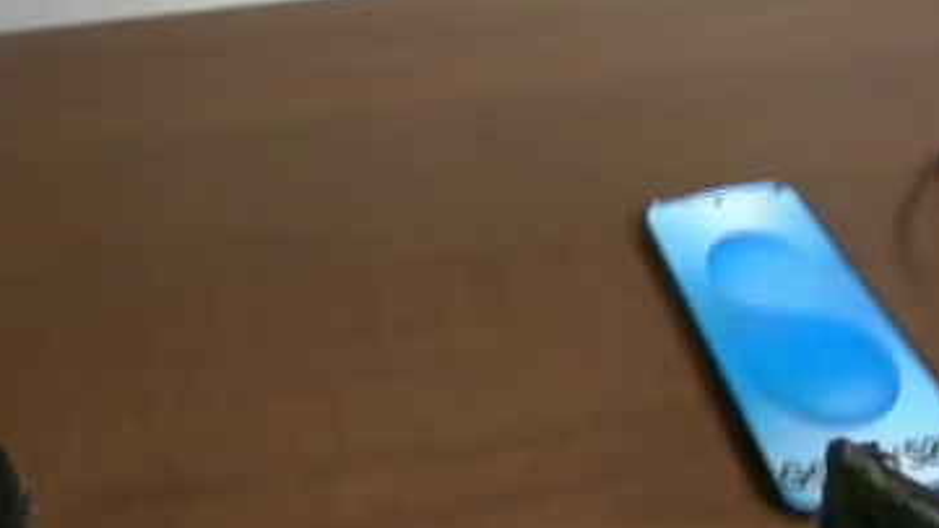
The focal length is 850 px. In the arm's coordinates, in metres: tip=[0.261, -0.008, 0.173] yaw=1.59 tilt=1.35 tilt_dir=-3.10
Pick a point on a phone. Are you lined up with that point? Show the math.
Phone: at (825, 373)
Where the gripper would land if it went straight down: below the image
Error right in the image: about 0.134 m
Error up in the image: about 0.154 m
Image right, in the arm's axes = (cos(yaw), sin(yaw)) = (cos(1.59), sin(1.59)) = (-0.019, 1.000)
Image up, in the arm's axes = (-sin(yaw), cos(yaw)) = (-1.000, -0.019)
Move = error right * image right + error up * image up = 0.134 * (-0.019, 1.000) + 0.154 * (-1.000, -0.019) = (-0.157, 0.131) m
Goal = tip + move = (0.261, -0.008) + (-0.157, 0.131) = (0.104, 0.123) m
Distance to move = sqrt((-0.157)^2 + 0.131^2) = 0.204 m
Lined up (within 0.02 m)? 0.204 >= 0.02, so no
